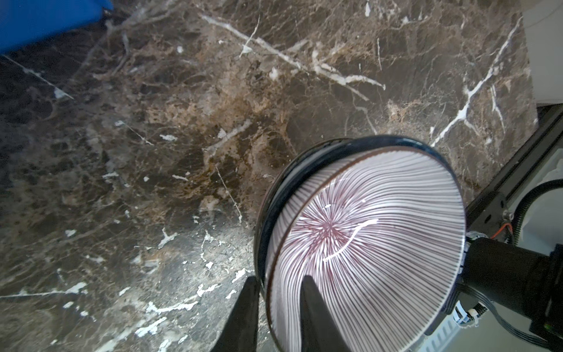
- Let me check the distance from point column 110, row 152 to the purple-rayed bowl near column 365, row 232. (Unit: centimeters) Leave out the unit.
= 17.8
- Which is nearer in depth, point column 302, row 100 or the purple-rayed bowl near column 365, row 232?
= purple-rayed bowl near column 365, row 232
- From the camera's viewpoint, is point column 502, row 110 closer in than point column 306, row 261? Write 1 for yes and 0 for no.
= 0
